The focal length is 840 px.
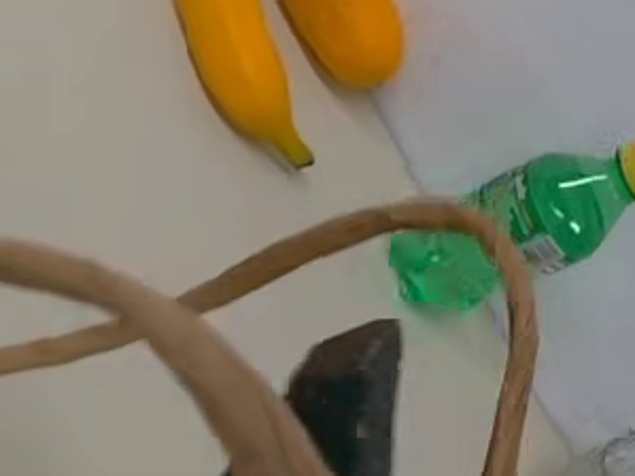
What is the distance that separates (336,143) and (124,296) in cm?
44.0

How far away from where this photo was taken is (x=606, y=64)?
48.9cm

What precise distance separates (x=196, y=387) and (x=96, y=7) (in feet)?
1.170

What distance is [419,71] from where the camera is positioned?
0.542m

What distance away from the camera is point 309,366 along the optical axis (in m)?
0.081

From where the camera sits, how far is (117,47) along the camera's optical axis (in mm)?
395

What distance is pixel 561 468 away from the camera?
0.564m

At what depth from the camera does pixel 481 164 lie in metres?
0.547

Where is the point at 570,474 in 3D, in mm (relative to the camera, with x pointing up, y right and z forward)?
(-149, 159, 507)

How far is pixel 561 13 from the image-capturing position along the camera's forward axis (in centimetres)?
49.0

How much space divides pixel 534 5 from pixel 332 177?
15.9 cm

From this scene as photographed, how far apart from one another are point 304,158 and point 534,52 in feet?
0.542

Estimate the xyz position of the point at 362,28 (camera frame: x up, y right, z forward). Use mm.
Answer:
(123, 28, 500)

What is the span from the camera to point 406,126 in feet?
1.839

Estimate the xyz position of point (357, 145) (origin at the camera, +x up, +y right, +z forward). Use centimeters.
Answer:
(5.8, 2.7, 53.1)

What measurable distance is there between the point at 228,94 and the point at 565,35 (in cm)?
21.2

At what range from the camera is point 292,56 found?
50.5cm
